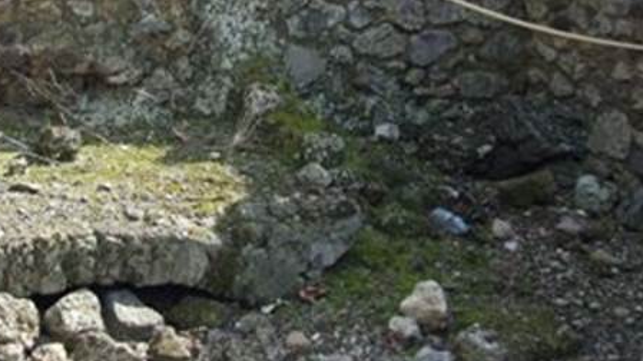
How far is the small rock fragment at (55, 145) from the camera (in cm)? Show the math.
Opposite edges: (33, 143), (82, 143)
Physical size: about 16.9 cm
Size in pixels = 82 - 33 = 49 px
Focal length: about 1320 px
Distance = focal length * physical size / size in pixels = 1320 * 16.9 / 49 = 455.3 cm
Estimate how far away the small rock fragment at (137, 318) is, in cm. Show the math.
Opposite edges: (103, 316), (163, 316)
Physical size: about 16.4 cm
Size in pixels = 163 - 103 = 60 px
Distance = focal length * physical size / size in pixels = 1320 * 16.4 / 60 = 360.8 cm
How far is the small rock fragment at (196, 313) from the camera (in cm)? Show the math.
Opposite edges: (166, 314), (235, 312)
Physical size: about 20.0 cm
Size in pixels = sqrt((235 - 166)^2 + (314 - 312)^2) = 69 px
Distance = focal length * physical size / size in pixels = 1320 * 20.0 / 69 = 382.6 cm
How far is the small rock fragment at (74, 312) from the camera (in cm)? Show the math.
Opposite edges: (43, 325), (102, 307)
Physical size: about 16.7 cm
Size in pixels = sqrt((102 - 43)^2 + (325 - 307)^2) = 62 px
Distance = focal length * physical size / size in pixels = 1320 * 16.7 / 62 = 355.5 cm
